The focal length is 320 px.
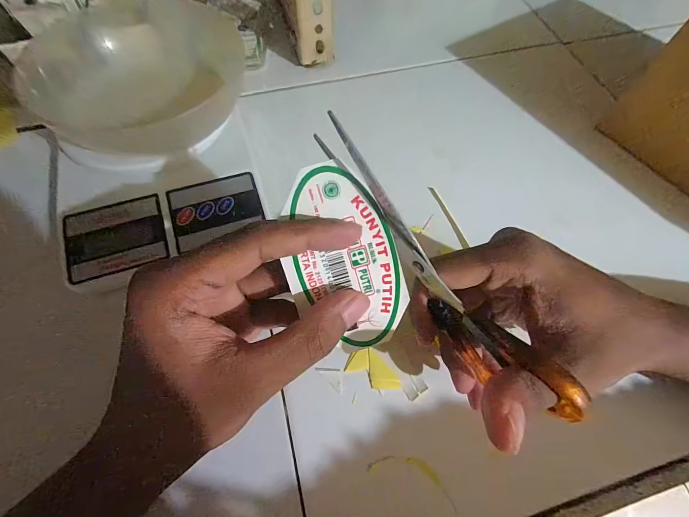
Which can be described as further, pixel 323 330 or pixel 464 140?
pixel 464 140

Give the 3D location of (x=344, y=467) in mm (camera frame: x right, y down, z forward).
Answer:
(0, 128, 197)

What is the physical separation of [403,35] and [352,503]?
56.3cm

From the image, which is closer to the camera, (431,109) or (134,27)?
(134,27)

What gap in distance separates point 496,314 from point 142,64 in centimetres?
34.8

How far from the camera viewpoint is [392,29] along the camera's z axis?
0.474m

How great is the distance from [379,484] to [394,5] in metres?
0.563

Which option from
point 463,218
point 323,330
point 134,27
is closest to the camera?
point 323,330

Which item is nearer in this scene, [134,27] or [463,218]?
[134,27]

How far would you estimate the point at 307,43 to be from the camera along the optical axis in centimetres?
33.1

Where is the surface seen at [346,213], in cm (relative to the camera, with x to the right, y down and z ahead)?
(0.1, -2.0, 14.7)

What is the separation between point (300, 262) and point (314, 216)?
0.022m

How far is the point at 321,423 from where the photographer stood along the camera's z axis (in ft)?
0.677

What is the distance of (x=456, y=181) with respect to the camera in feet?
1.568

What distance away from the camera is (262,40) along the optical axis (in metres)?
0.362

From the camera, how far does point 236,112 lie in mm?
288

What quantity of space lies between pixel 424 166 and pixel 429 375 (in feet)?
1.133

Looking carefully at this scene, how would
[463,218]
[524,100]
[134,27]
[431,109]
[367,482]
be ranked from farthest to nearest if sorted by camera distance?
[463,218]
[431,109]
[524,100]
[134,27]
[367,482]

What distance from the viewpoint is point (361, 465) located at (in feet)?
0.651

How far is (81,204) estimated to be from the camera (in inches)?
9.67

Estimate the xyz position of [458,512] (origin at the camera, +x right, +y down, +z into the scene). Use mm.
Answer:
(66, 146, 186)

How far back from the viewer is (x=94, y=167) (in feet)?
0.827

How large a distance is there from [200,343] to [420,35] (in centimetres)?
54.1
